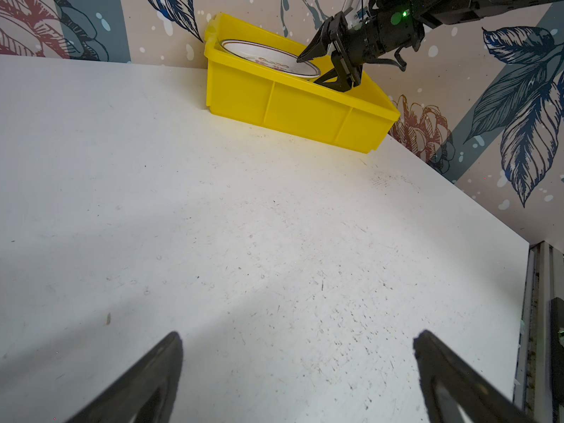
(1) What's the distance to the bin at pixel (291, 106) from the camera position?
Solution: Roughly 41.7 centimetres.
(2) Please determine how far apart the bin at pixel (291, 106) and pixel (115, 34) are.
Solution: They're about 32.5 centimetres apart.
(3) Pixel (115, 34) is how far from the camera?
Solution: Estimated at 42.5 centimetres.
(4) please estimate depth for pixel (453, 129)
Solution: Maybe 57.3 centimetres.
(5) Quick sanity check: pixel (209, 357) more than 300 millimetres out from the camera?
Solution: No.
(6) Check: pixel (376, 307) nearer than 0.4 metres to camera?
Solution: Yes.
